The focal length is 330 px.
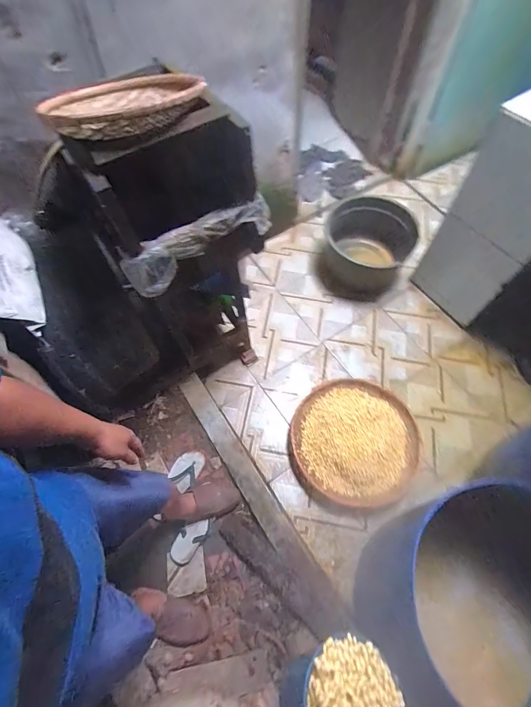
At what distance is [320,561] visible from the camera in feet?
4.074

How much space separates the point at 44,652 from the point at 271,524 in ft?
3.281

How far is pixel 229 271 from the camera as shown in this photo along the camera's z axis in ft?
4.050

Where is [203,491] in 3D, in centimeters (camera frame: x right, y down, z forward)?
(-23.5, 52.7, 125.2)

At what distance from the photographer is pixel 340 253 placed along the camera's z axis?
193.7 centimetres

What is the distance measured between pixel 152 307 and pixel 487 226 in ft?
4.682

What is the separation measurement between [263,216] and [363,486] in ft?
3.638

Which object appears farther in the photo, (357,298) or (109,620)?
(357,298)

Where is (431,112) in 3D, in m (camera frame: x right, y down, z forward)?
(0.935, -1.359, 1.857)

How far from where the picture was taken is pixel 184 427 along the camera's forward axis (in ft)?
4.555

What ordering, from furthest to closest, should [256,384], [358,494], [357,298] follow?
[357,298]
[256,384]
[358,494]

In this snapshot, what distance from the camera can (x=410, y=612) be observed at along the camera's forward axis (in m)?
1.069

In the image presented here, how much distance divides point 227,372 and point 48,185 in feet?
3.270

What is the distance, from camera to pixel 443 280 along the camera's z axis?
1.650 m

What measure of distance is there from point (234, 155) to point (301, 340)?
1061 millimetres

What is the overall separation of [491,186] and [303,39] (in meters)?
0.899

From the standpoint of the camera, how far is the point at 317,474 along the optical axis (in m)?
1.403

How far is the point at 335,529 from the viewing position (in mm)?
1325

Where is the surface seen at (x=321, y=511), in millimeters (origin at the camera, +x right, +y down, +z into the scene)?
(230, 656, 1363)

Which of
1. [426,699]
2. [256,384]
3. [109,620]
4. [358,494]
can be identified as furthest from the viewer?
[256,384]

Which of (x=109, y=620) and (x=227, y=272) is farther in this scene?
(x=227, y=272)

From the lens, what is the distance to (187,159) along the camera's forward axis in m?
0.720

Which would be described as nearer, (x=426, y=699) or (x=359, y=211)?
(x=426, y=699)
